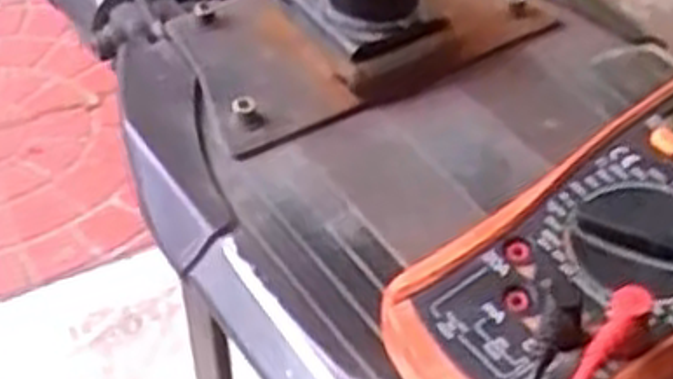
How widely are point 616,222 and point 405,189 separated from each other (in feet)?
0.316

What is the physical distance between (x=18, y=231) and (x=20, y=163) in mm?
106

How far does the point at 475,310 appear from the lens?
357 mm

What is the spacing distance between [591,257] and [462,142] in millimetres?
107

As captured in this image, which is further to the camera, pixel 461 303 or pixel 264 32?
pixel 264 32

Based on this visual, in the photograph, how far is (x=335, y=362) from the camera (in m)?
0.387

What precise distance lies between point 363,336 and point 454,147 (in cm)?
10.0

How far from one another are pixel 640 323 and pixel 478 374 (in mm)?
48

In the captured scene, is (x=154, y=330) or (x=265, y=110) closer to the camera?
(x=265, y=110)

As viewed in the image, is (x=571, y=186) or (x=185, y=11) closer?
(x=571, y=186)

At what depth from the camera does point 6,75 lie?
1260 millimetres

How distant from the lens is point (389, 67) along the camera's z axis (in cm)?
47.5

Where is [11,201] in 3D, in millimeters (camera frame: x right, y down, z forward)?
(-301, 11, 1102)

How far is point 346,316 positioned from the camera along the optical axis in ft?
1.322

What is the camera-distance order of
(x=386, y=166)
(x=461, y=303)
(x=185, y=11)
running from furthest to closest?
(x=185, y=11)
(x=386, y=166)
(x=461, y=303)

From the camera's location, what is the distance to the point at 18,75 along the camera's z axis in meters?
1.257

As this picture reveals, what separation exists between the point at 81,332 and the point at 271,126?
553 millimetres

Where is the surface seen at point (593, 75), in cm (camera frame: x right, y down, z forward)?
(10.9, -4.8, 50.1)

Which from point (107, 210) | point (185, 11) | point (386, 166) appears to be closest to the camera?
point (386, 166)

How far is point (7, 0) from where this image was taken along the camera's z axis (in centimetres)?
136.4

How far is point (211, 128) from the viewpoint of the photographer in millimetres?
464

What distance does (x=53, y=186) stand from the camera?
111.6 cm

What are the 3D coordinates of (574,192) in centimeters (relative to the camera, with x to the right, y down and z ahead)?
(7.7, 0.1, 38.4)
